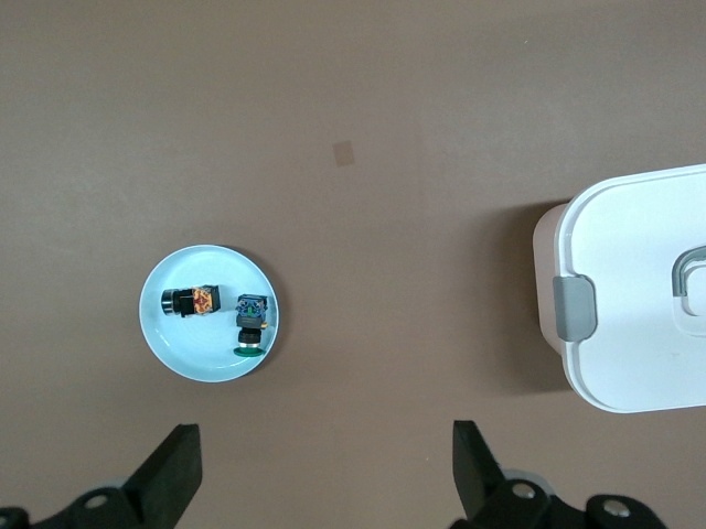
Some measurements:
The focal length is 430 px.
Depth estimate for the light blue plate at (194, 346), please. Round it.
59 cm
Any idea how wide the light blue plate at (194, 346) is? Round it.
18 cm
